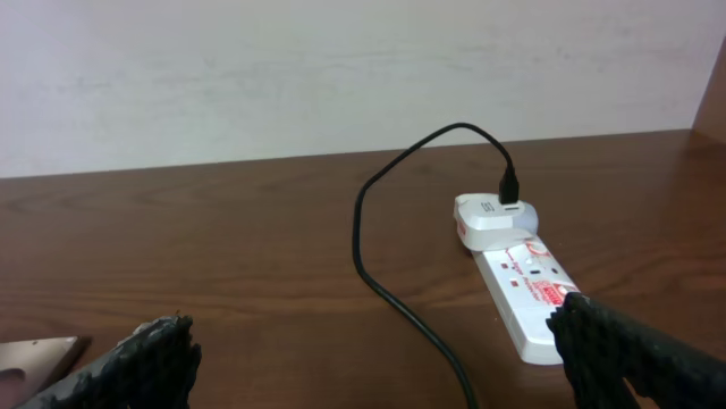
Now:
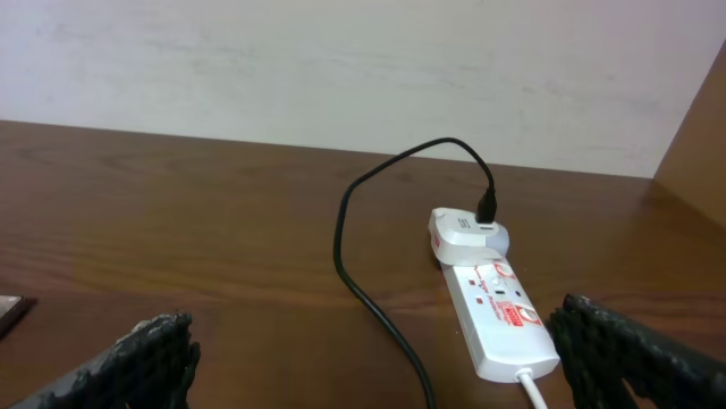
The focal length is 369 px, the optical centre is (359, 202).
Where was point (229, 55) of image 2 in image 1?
[235, 78]
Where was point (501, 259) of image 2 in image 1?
[533, 238]
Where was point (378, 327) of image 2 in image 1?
[414, 324]
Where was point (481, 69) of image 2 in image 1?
[485, 48]
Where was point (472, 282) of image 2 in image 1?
[505, 265]
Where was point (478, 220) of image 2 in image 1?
[501, 202]
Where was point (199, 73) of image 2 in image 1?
[209, 101]
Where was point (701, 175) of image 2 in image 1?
out of view
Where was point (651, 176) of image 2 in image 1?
[689, 126]
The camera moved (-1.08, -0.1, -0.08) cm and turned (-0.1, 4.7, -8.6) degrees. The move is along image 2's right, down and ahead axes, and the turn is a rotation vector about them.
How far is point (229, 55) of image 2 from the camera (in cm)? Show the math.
Same point in image 1: (235, 78)
Lens distortion: small
Corrected for the turn = (235, 78) rotated by (0.1, -4.7, 8.6) degrees = (221, 54)
Disparity in x = 221 − 229 = -8 px, too small to triangulate
Depth by eye ≈ 55.2 cm
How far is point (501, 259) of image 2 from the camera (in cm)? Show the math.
Same point in image 1: (533, 238)
Lens distortion: small
Corrected for the turn = (533, 238) rotated by (0.1, -4.7, 8.6) degrees = (490, 259)
Disparity in x = 490 − 501 = -11 px
Pixels from centre = 490 − 359 = 131 px
Depth = (focal length × move right − pixels from centre × move ahead) ÷ disparity = (369 × (-1.08) − 131 × (-0.08)) ÷ (-11) = (-398.52 − (-10.48)) ÷ (-11) = -388.04 ÷ (-11) = 35.3 cm
